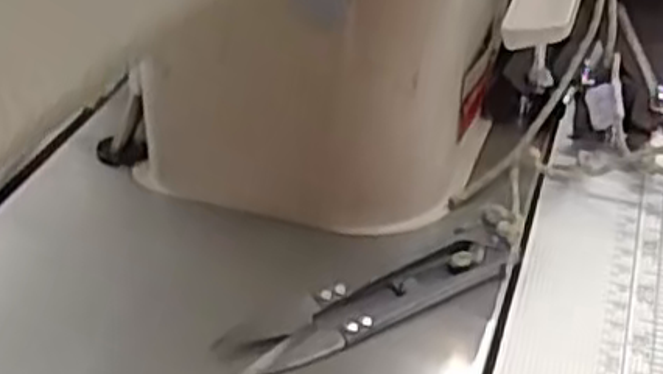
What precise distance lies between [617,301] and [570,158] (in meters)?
0.087

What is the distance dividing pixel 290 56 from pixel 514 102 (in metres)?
0.127

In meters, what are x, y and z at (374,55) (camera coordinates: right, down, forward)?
(0.014, -0.043, 0.332)

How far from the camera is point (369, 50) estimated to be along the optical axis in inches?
12.99

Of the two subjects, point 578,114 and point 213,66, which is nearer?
point 213,66

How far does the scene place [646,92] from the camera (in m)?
0.441

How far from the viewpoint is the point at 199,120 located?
358mm

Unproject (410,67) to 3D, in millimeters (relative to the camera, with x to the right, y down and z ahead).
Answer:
(27, -40, 344)

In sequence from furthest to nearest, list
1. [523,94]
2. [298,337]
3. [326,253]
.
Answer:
[523,94] → [326,253] → [298,337]

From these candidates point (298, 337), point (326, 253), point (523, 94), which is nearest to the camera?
point (298, 337)

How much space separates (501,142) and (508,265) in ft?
0.282

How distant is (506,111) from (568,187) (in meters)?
0.056

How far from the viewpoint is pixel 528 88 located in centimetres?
41.7

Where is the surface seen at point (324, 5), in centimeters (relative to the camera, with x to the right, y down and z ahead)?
(-0.2, -5.6, 31.5)

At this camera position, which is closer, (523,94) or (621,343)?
(621,343)

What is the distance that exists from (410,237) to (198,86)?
90mm

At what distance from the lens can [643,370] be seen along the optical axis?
31.0cm

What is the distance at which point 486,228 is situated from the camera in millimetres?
345

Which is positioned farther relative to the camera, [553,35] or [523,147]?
[523,147]

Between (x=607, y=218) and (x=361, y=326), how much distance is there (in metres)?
0.116

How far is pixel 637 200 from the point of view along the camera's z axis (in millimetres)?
382

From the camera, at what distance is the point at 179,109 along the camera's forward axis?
0.357 metres

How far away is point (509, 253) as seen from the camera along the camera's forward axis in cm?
34.0
